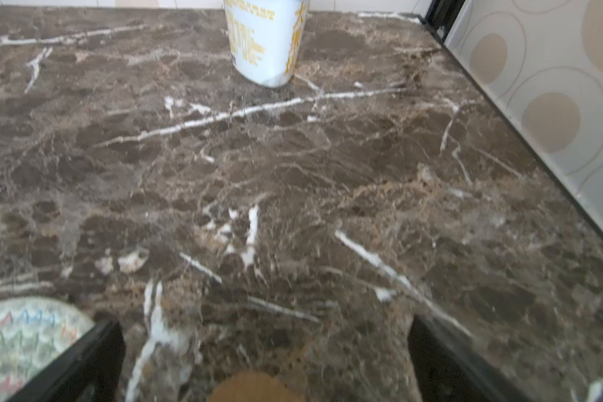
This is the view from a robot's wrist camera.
> how do i move the hand so it points straight at the paw coaster seen at 256,400, left/right and up/down
To point right at the paw coaster seen at 256,400, I need to shift 0.2 in left and 2.3 in down.
> Determine the axial distance between the fingertips and the paw coaster seen at 256,400.
The axial distance from the jaws to the paw coaster seen at 256,400 is 0.4 in.
